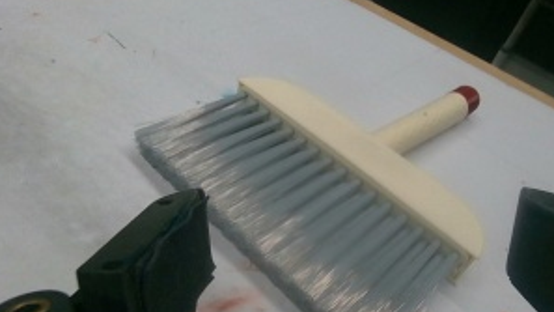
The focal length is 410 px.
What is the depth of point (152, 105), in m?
0.230
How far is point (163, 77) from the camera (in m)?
0.253
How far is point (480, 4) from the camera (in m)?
1.597
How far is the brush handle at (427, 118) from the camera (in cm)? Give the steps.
Real size ≈ 2.0 cm
Edge pixels: (422, 108), (436, 134)
Size in pixels = sqrt((436 - 422)^2 + (134 - 108)^2) = 30 px
Distance = focal length * real size / size in pixels = 410 * 2.0 / 30 = 27.3 cm
